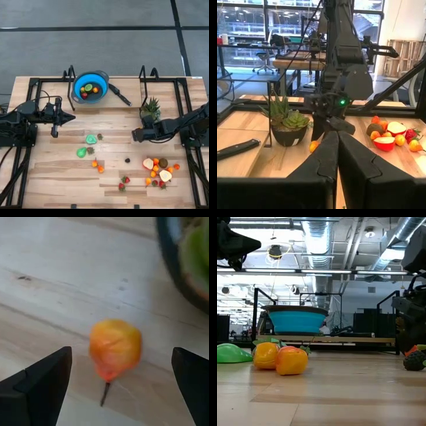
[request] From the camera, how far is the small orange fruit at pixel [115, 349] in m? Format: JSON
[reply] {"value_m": 0.10}
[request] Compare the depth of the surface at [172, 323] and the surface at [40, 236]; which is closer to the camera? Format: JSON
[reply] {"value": "surface at [172, 323]"}
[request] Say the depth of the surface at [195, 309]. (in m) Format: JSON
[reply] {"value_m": 0.12}
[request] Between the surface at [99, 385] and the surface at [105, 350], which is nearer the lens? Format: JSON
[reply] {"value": "surface at [105, 350]"}
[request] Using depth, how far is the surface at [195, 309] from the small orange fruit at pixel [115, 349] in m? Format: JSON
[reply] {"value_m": 0.06}
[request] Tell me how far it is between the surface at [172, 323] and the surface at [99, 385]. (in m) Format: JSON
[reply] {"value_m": 0.06}
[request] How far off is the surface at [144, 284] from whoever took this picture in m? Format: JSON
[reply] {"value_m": 0.13}
